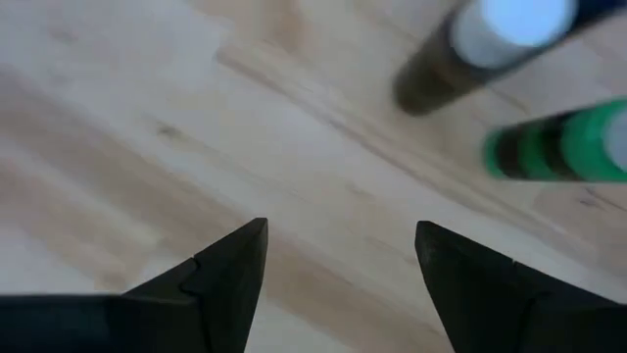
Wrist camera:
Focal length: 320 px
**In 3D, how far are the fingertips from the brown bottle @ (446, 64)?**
roughly 3.1 inches

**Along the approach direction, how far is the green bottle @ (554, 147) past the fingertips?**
roughly 1.5 inches

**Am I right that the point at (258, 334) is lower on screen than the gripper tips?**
yes

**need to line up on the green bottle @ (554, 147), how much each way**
right by 3.7 inches, then up by 0.8 inches

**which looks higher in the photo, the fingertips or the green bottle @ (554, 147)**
the green bottle @ (554, 147)

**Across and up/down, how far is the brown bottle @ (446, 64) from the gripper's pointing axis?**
right by 1.7 inches, then up by 2.1 inches

